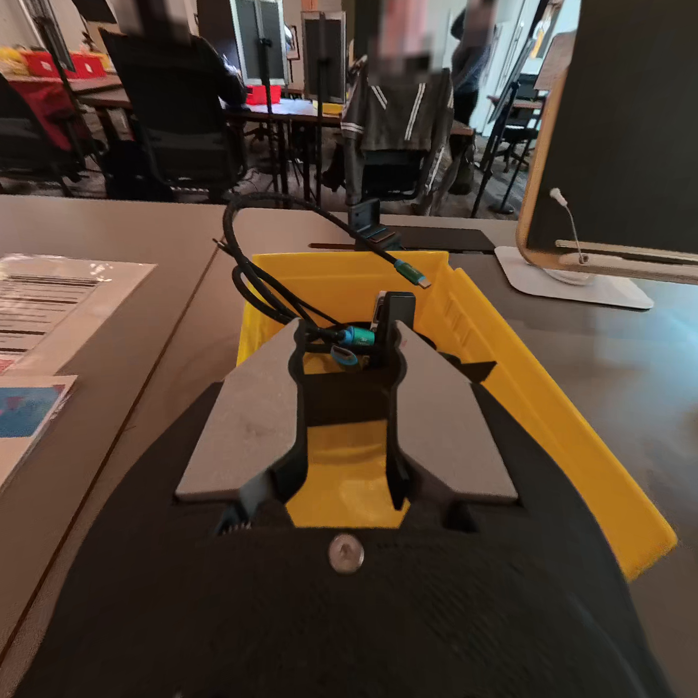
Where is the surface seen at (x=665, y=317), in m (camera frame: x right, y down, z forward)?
(0.486, -0.048, 0.450)

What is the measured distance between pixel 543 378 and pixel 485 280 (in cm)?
33.1

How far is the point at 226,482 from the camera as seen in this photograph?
2.55 inches

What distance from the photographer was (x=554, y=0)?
4753mm

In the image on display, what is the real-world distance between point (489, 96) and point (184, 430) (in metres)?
5.372

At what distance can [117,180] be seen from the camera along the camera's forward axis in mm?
2080

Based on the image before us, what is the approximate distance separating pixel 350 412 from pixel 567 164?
15.59 inches

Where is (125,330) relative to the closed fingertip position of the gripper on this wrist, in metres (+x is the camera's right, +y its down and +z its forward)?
(-0.264, -0.007, 0.194)

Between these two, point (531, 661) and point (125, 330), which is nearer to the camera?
point (531, 661)

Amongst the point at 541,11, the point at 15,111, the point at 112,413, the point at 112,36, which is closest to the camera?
the point at 112,413

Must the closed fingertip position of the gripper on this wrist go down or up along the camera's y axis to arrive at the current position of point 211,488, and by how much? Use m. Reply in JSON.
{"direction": "down", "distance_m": 0.045}

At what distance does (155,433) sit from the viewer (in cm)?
26.1

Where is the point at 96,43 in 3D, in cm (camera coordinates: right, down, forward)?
(-245.3, -296.9, 284.5)

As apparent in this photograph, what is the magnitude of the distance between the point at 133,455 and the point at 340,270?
0.256m

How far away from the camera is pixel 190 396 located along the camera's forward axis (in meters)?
0.291

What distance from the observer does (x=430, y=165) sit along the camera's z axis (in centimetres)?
170.0

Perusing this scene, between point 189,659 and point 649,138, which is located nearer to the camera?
point 189,659

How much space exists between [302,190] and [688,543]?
3.241 metres

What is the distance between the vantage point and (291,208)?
252.4cm

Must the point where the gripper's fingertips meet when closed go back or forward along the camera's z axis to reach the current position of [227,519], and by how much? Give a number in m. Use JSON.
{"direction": "back", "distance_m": 0.093}

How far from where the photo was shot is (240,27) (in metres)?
1.322

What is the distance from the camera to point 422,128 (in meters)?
1.589

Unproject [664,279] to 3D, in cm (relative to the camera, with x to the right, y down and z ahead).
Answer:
(41.3, -9.1, 38.4)

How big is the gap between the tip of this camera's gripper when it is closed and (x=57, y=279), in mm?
484

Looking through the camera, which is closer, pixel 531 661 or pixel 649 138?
pixel 531 661

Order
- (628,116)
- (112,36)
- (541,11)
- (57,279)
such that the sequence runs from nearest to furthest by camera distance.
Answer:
(628,116), (57,279), (112,36), (541,11)

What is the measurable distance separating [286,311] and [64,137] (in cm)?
247.0
